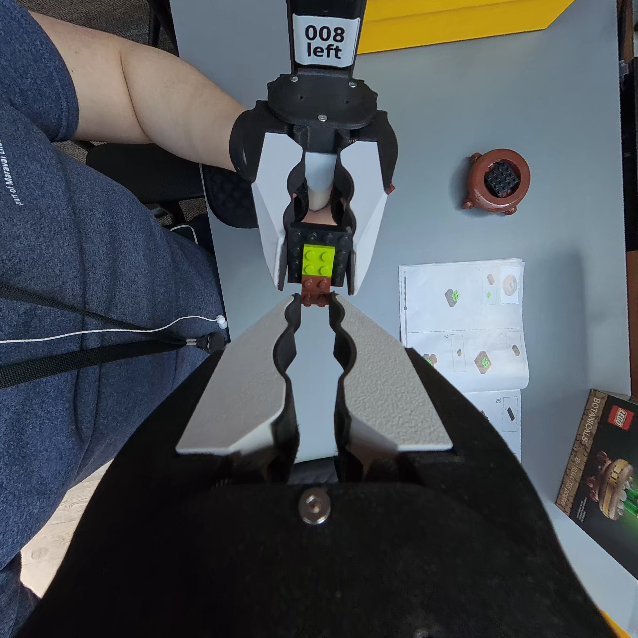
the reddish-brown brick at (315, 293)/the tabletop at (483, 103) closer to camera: the reddish-brown brick
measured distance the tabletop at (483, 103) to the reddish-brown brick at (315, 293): 16 inches
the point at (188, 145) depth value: 12 inches
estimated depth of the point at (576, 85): 14 inches
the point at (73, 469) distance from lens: 9 inches
